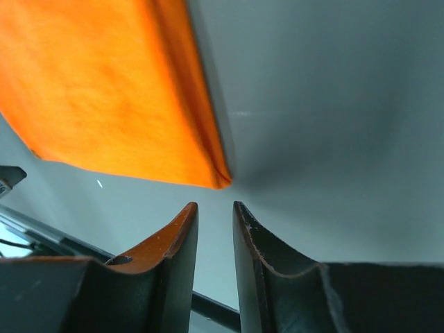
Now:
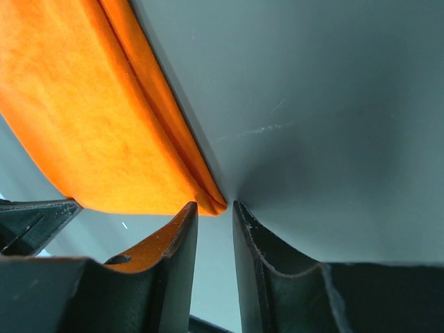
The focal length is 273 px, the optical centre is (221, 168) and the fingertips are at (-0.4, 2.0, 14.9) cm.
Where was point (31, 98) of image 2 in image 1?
[4, 24]
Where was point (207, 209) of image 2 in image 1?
[212, 183]
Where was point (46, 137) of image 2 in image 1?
[15, 73]
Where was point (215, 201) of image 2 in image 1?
[221, 175]
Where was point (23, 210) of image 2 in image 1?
out of view
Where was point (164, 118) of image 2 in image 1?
[186, 83]
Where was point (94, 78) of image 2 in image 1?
[102, 18]
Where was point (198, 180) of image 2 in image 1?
[209, 152]
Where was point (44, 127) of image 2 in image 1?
[16, 62]
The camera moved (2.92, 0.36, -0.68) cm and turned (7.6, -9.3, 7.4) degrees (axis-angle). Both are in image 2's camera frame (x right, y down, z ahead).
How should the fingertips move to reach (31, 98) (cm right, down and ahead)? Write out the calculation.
Same point in image 1: (4, 24)
Lens distortion: small
With the camera's turn undone = (4, 24) rotated by (-7.6, 9.3, -7.4) degrees = (65, 101)
Shift in x = 65 − 31 = 34 px
Pixels from centre = 65 − 221 = -156 px
Depth = (focal length × move right − pixels from centre × move ahead) ÷ shift = (273 × 2.92 − (-156) × (-0.68)) ÷ 34 = (797.16 − 106.08) ÷ 34 = 691.08 ÷ 34 = 20.3 cm
Right of the camera ≈ -14.4 cm
Down from the camera ≈ -5.3 cm
Offset = (right, down, depth) − fingertips = (-14.4, -5.3, 20.3) − (-0.4, 2.0, 14.9) = (-14.0, -7.3, 5.4) cm
Between the fingers? no
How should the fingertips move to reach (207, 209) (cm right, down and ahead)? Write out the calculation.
Same point in image 1: (212, 183)
Lens distortion: small
With the camera's turn undone = (212, 183) rotated by (-7.6, 9.3, -7.4) degrees = (261, 218)
Shift in x = 261 − 207 = 54 px
Pixels from centre = 261 − 221 = 40 px
Depth = (focal length × move right − pixels from centre × move ahead) ÷ shift = (273 × 2.92 − 40 × (-0.68)) ÷ 54 = (797.16 − (-27.2)) ÷ 54 = 824.36 ÷ 54 = 15.3 cm
Right of the camera = (x − centre x) × depth ÷ focal length = (207 − 221) × 15.3 ÷ 273 = -0.8 cm
Down from the camera = (y − centre y) × depth ÷ focal length = (209 − 168) × 15.3 ÷ 273 = 2.3 cm
Offset = (right, down, depth) − fingertips = (-0.8, 2.3, 15.3) − (-0.4, 2.0, 14.9) = (-0.4, 0.3, 0.4) cm
Between the fingers? yes
